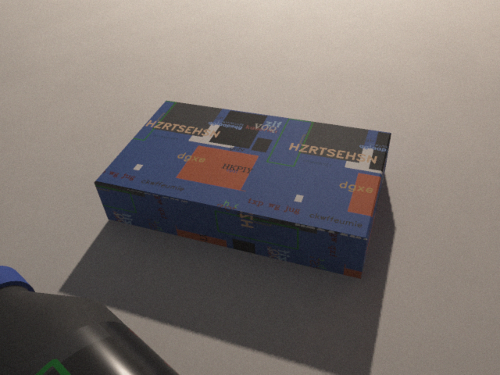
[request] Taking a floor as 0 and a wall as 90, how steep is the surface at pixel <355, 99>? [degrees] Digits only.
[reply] 0
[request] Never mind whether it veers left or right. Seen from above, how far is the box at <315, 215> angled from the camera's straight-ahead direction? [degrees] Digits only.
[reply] 67
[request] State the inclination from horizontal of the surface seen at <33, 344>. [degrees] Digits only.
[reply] 1
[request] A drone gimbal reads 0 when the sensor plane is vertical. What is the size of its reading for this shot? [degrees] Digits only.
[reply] 42
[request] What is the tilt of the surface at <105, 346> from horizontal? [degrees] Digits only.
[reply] 32
